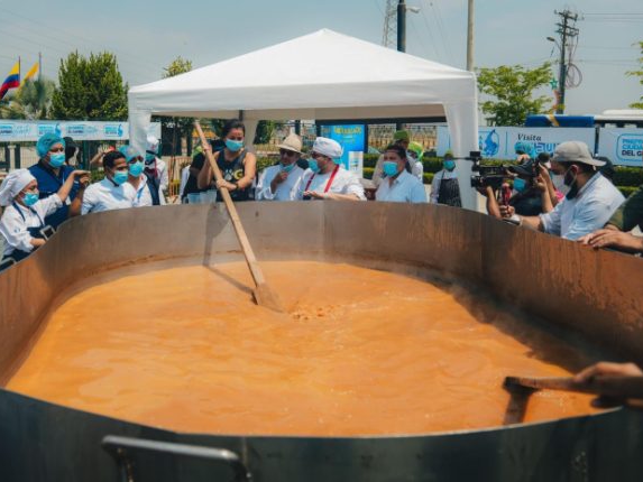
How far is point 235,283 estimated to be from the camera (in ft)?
17.3

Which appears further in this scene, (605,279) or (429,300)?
(429,300)

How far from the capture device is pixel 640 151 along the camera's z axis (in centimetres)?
1801

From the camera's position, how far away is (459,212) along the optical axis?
507 centimetres

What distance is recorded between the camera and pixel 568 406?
2.91m

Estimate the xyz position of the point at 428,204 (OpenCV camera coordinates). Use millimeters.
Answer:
(821, -281, 5442)

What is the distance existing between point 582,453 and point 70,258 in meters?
3.71

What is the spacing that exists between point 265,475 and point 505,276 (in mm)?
3189

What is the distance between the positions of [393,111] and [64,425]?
8517 mm

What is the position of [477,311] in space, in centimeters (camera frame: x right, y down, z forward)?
(97, 44, 443)

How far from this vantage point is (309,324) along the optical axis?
13.8ft

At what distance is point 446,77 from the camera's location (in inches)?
266

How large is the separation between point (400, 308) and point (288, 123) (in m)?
34.4

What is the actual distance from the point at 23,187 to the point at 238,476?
12.5 ft

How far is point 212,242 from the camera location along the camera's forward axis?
19.4ft

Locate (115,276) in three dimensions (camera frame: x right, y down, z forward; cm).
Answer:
(-156, 27, 527)

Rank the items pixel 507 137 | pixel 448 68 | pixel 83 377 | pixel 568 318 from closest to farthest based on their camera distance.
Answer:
pixel 83 377 < pixel 568 318 < pixel 448 68 < pixel 507 137

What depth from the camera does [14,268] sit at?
315 cm

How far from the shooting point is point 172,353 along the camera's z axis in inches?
139

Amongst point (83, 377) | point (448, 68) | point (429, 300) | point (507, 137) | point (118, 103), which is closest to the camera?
point (83, 377)

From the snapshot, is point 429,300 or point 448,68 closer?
point 429,300

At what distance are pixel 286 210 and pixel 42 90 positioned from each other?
43111 millimetres

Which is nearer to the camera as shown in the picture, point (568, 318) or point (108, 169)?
point (568, 318)
